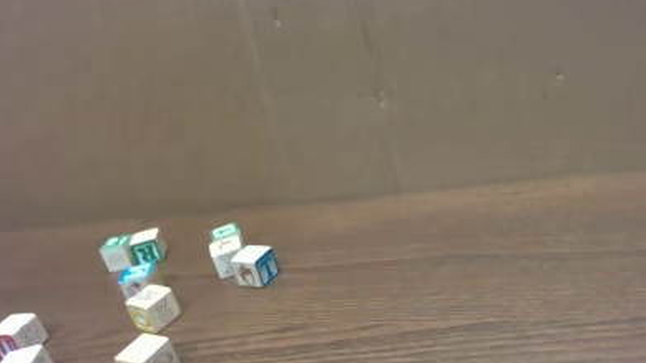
Input: Can you tell me which is farther away, the surface at <628, 247> or the surface at <108, 87>?
Output: the surface at <108, 87>
Input: How far into the scene is the surface at <482, 146>, counting from the camera? Roughly is fine. Say it as you would aloud.
Output: five hundred ninety-four millimetres
Input: Need depth of the surface at <518, 131> from the camera. Roughly is fine. Say it as you would aloud.
Output: five hundred seventy-three millimetres
Input: Camera-to-surface at <211, 136> range? Roughly is fine. Say it as you would aloud.
Output: seven hundred fifteen millimetres
